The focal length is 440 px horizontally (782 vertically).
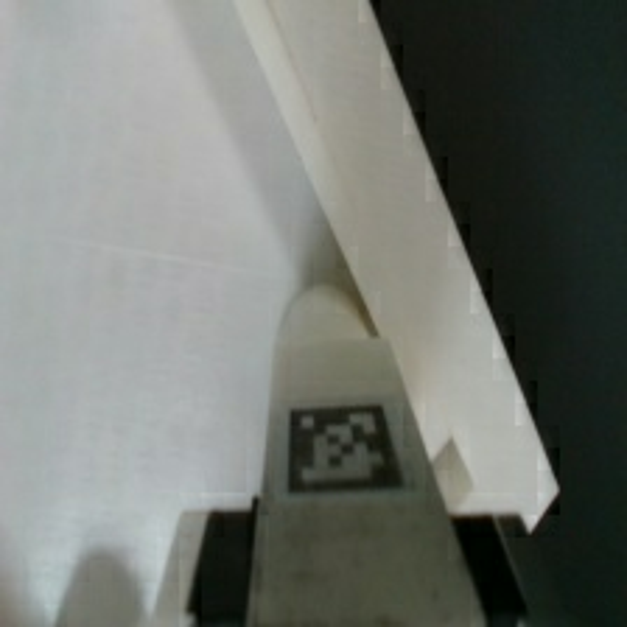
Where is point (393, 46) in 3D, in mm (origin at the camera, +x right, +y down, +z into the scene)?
(24, -48, 143)

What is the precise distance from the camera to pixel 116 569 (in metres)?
0.161

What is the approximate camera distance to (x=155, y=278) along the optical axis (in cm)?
14.7

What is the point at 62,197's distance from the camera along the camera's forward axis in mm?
141

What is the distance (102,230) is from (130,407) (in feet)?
0.114

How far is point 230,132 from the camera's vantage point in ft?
0.466

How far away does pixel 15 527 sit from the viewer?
0.156 metres

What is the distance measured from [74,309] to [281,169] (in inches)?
2.88

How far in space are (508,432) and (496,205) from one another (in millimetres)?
46

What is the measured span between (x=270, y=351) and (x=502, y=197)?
85 mm

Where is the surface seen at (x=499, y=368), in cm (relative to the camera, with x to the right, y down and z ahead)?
(5.3, 1.0, 12.9)

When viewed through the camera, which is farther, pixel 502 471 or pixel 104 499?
pixel 104 499

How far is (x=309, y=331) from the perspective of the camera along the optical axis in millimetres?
145

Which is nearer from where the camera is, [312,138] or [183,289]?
[312,138]

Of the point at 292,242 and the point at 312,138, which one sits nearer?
the point at 312,138

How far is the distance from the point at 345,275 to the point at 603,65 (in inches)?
3.72

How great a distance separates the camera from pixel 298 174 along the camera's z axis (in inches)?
5.73

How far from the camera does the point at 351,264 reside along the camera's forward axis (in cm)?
12.3

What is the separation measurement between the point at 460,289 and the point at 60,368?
0.426ft

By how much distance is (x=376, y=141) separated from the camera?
119 mm

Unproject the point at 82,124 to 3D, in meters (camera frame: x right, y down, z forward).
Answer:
(-0.074, -0.032, 0.139)
